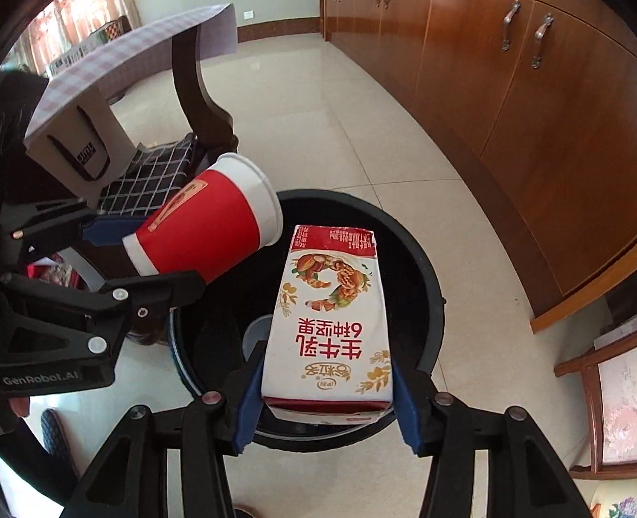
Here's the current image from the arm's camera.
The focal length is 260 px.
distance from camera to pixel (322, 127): 0.78 m
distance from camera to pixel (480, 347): 0.41 m
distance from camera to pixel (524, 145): 0.37 m
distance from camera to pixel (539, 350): 0.39 m
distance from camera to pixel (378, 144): 0.72 m
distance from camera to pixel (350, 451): 0.33 m
